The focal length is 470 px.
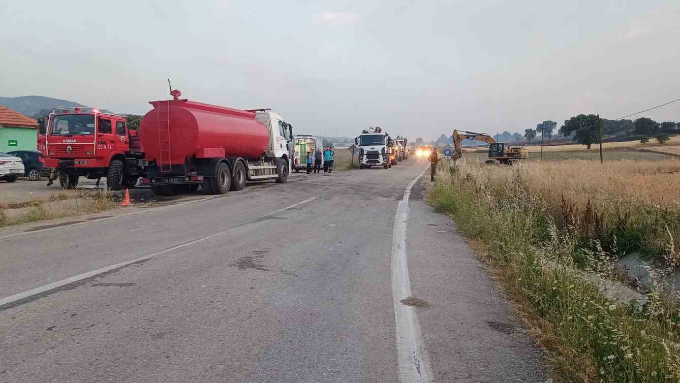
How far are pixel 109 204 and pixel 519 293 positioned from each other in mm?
12238

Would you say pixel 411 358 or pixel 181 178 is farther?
pixel 181 178

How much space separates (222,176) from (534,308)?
14662mm

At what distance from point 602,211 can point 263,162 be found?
16.0 meters

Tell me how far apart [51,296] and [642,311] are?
20.2ft

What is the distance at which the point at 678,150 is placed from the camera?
4311 centimetres

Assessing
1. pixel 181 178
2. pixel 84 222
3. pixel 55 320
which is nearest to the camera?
pixel 55 320

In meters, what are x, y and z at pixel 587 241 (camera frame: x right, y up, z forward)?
(4.31, -0.87, 8.52)

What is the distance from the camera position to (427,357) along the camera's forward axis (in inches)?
155

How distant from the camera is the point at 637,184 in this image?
12819mm

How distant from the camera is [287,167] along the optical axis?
80.6 ft

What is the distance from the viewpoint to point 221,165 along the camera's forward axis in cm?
1806

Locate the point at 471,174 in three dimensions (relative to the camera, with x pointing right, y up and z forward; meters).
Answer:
(5.28, 0.68, 19.40)

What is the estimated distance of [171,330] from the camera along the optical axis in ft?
13.8

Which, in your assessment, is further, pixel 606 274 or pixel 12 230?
pixel 12 230

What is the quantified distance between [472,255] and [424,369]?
464 cm

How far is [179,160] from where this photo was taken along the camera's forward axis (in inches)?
653

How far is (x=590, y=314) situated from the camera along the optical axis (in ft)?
14.1

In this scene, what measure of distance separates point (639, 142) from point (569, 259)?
82349 mm

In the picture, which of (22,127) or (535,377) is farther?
(22,127)

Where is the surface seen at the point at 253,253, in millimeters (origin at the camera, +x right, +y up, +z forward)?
(-1388, -996, 7574)

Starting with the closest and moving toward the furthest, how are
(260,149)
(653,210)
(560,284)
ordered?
(560,284) → (653,210) → (260,149)

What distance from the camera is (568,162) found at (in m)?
31.6
